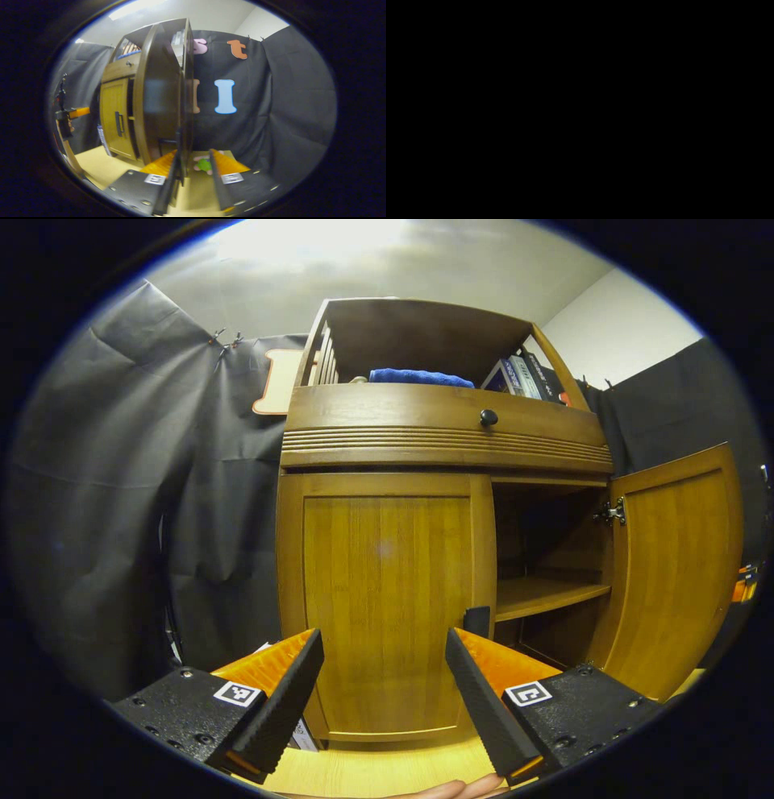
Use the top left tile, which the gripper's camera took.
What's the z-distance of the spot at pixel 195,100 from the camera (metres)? Around 0.742 m.
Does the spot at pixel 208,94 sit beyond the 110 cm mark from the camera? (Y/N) N.
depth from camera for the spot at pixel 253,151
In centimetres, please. Around 75.2 cm.
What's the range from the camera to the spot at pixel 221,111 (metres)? Around 0.736 m.
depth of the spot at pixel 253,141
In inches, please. Around 29.1 in.
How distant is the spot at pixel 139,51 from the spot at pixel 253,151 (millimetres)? Around 1303 mm.
